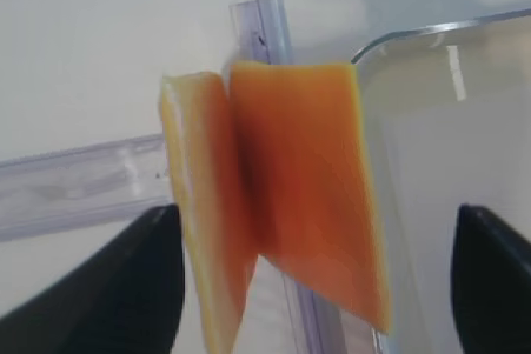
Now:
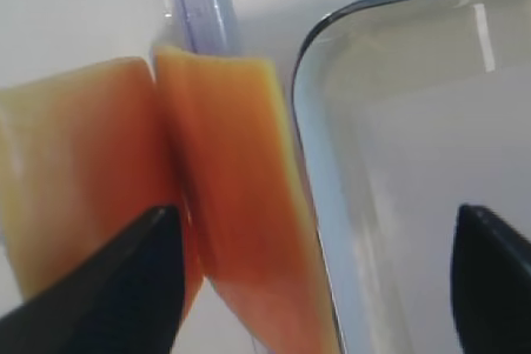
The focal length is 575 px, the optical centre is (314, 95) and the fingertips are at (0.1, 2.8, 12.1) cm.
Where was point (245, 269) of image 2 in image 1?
[313, 241]
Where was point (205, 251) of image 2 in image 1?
[265, 232]
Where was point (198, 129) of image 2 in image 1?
[279, 125]
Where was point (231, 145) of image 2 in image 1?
[310, 132]
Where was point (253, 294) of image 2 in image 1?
[317, 259]
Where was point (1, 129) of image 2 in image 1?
[173, 104]
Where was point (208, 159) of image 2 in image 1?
[285, 148]
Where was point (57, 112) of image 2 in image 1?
[196, 99]
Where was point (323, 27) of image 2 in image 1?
[365, 52]
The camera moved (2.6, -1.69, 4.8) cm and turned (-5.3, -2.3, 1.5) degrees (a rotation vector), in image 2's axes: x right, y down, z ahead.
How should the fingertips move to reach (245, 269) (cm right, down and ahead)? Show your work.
In image 1: (313, 241)
Lens distortion: small
With the camera's turn undone = (313, 241) rotated by (5.3, 2.3, -1.5) degrees = (339, 185)
Parallax in x = 339 - 245 = 94 px
Pixels from centre = 339 - 314 = 25 px
Depth = (focal length * move right - pixels from centre * move ahead) / parallax = (575 * 2.6 - 25 * 4.8) / 94 = (1495 - 120) / 94 = 1375 / 94 = 14.6 cm
Right of the camera = (x - centre x) * depth / focal length = (245 - 314) * 14.6 / 575 = -1.8 cm
Down from the camera = (y - centre y) * depth / focal length = (269 - 95) * 14.6 / 575 = 4.4 cm
Offset = (right, down, depth) - fingertips = (-1.8, 4.4, 14.6) - (0.1, 2.8, 12.1) = (-1.9, 1.6, 2.5) cm
Between the fingers? no
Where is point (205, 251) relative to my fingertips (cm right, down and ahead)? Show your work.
In image 1: (265, 232)
Lens distortion: small
With the camera's turn undone = (265, 232) rotated by (5.3, 2.3, -1.5) degrees = (292, 177)
Parallax in x = 292 - 205 = 87 px
Pixels from centre = 292 - 314 = -22 px
Depth = (focal length * move right - pixels from centre * move ahead) / parallax = (575 * 2.6 - (-22) * 4.8) / 87 = (1495 - (-105.6)) / 87 = 1600.6 / 87 = 18.4 cm
Right of the camera = (x - centre x) * depth / focal length = (205 - 314) * 18.4 / 575 = -3.5 cm
Down from the camera = (y - centre y) * depth / focal length = (251 - 95) * 18.4 / 575 = 5.0 cm
Offset = (right, down, depth) - fingertips = (-3.5, 5.0, 18.4) - (0.1, 2.8, 12.1) = (-3.6, 2.2, 6.3) cm
Between the fingers? no
